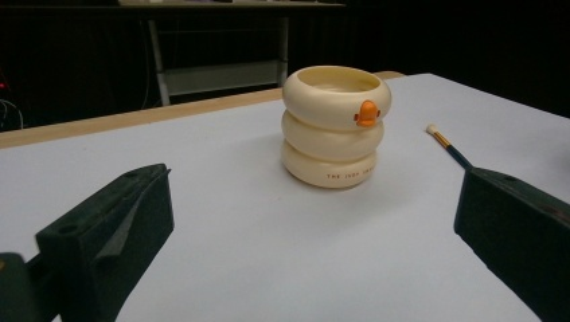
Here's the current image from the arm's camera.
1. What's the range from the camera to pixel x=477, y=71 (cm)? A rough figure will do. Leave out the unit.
111
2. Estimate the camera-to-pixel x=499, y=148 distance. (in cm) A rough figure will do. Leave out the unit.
38
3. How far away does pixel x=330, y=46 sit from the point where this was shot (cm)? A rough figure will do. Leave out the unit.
234
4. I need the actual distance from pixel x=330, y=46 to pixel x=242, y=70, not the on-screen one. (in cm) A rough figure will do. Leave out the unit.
91
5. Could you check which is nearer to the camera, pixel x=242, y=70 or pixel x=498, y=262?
pixel x=498, y=262
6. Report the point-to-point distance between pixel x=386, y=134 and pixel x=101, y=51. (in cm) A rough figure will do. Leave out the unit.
147
